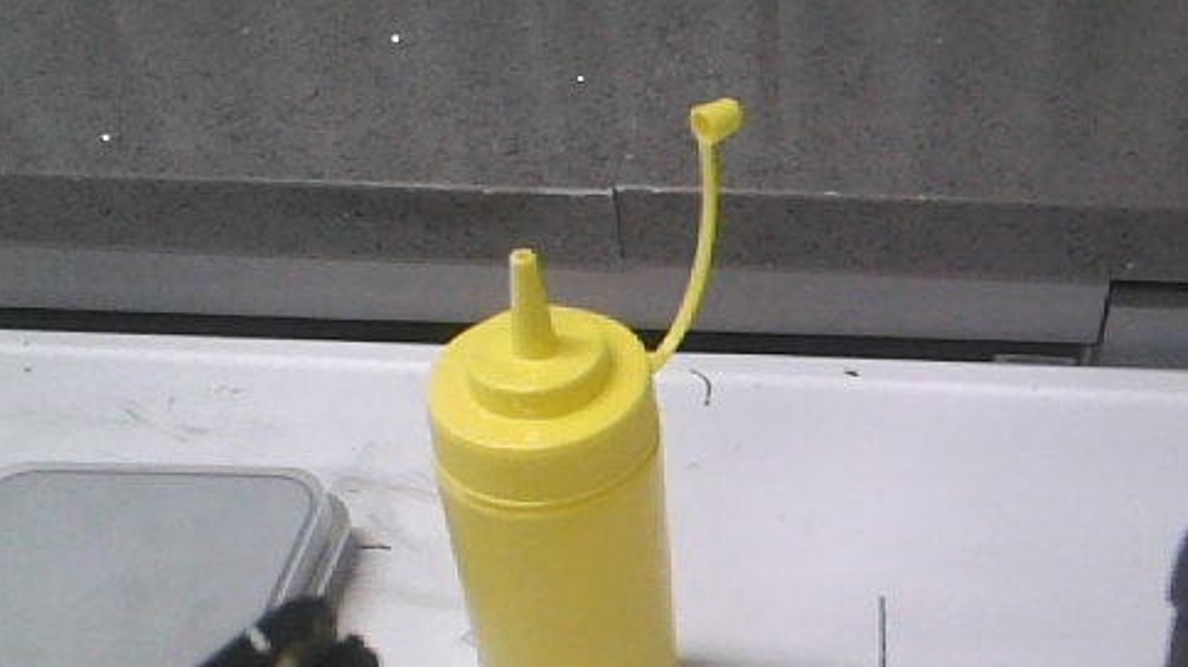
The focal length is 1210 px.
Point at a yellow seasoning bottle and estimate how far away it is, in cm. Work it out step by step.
Location: (539, 395)
Opposite edges: (433, 434), (661, 456)
Apparent size = √((661 − 433)² + (456 − 434)²) = 229 px
True size ≈ 6.0 cm
Depth = focal length × true size ÷ apparent size = 1210 × 6.0 ÷ 229 = 31.7 cm
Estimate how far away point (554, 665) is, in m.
0.35
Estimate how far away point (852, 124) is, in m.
0.57
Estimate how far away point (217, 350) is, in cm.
59.7
